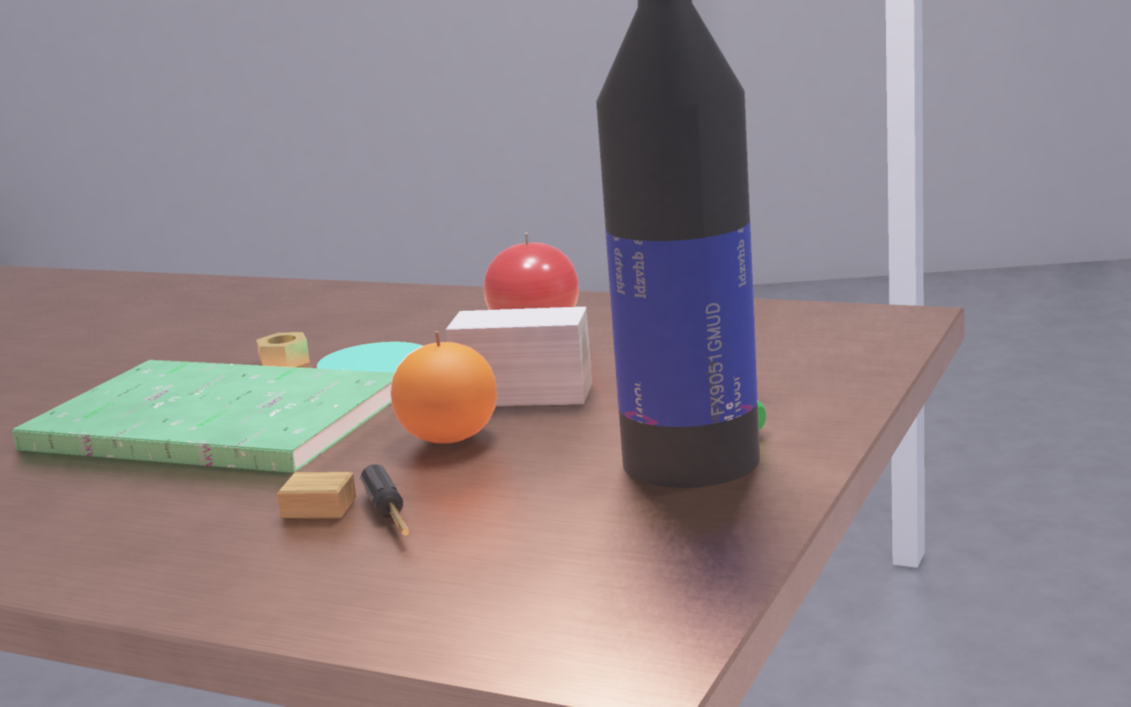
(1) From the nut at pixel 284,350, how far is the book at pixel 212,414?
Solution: about 147 millimeters
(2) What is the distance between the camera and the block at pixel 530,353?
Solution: about 1038 millimeters
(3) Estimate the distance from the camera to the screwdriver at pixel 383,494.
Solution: about 870 millimeters
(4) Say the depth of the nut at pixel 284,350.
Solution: about 1176 millimeters
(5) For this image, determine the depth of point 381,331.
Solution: about 1267 millimeters
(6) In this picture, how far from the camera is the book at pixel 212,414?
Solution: about 1039 millimeters
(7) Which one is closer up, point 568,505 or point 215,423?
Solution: point 568,505
